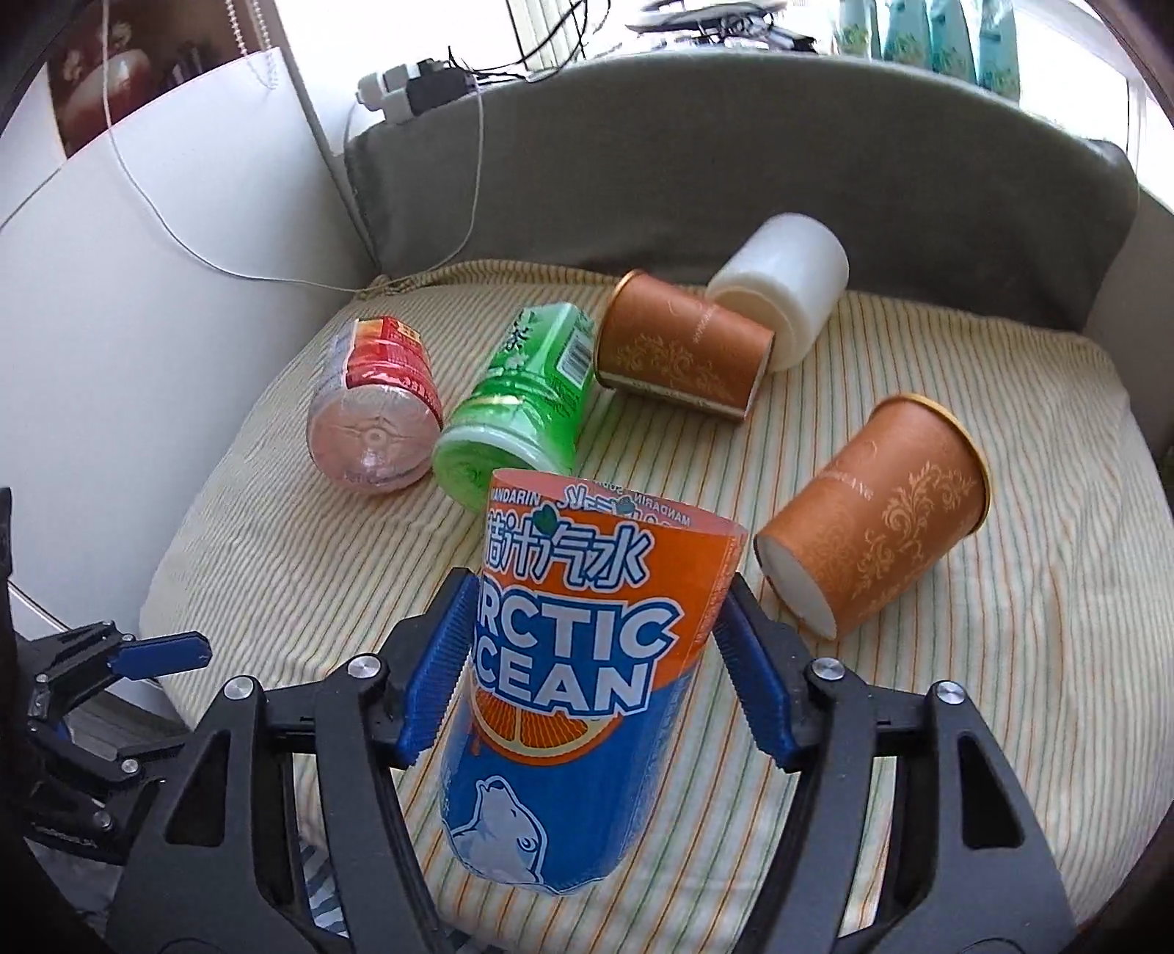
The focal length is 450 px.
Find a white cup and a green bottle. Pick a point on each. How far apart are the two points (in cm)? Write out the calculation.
White cup: at (784, 279), depth ≈ 21.5 cm
Green bottle: at (523, 412), depth ≈ 19.7 cm
Offset across the image ≈ 15.6 cm
Depth offset = 21.5 - 19.7 = 1.8 cm
Total distance = √(offset across the image² + depth offset²) = √(15.6² + 1.8²) = 15.7 cm
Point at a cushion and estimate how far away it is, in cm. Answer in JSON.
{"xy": [328, 555], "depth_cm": 24.0}
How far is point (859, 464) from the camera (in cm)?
14.3
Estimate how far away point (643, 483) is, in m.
0.231
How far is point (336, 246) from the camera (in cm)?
47.8
